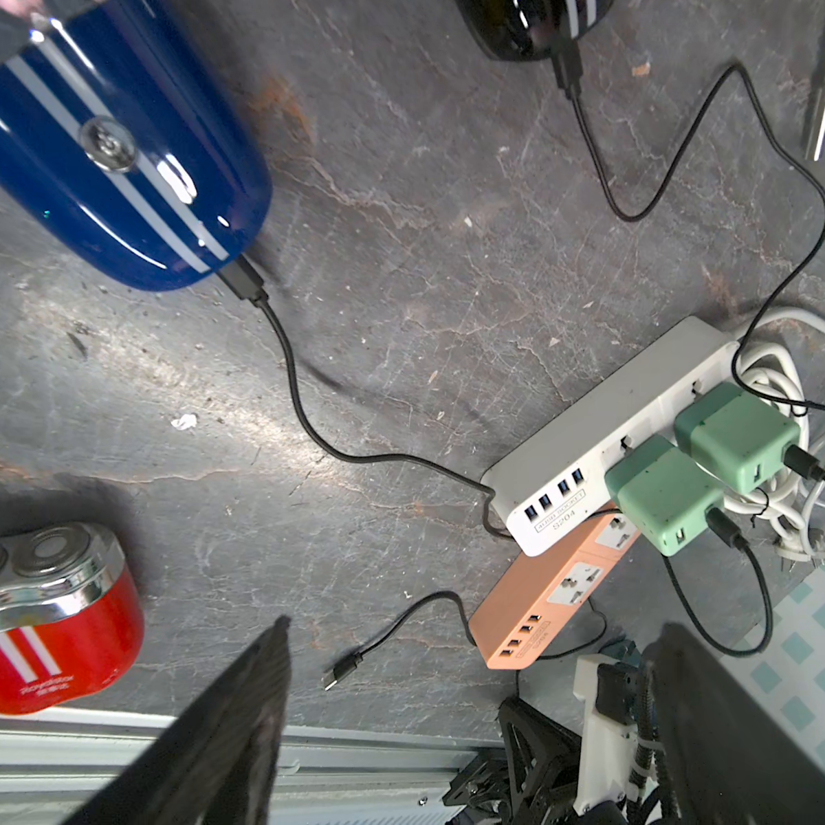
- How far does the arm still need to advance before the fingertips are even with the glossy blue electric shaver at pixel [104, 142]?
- 5.4 cm
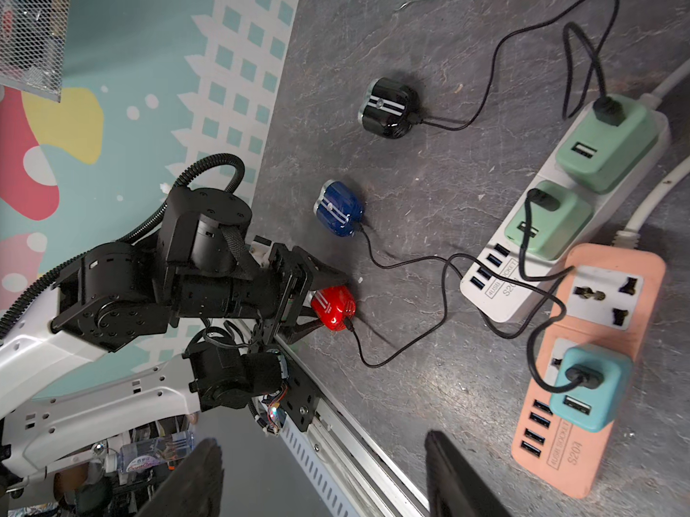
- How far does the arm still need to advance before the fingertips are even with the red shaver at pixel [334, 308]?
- 29.4 cm
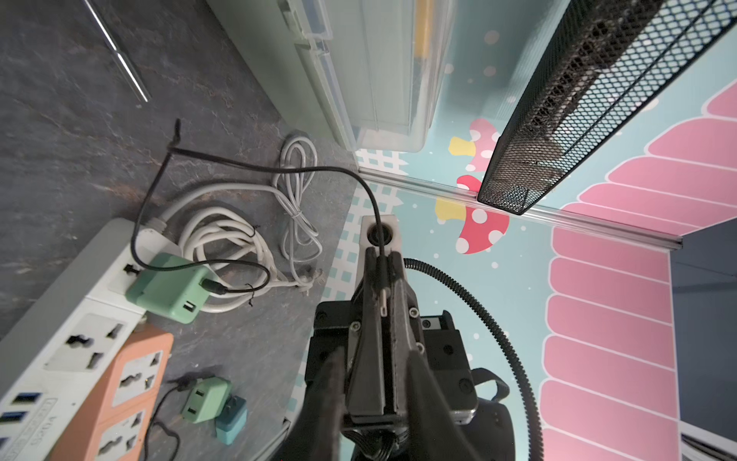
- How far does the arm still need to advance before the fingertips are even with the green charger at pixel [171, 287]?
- 9.2 cm
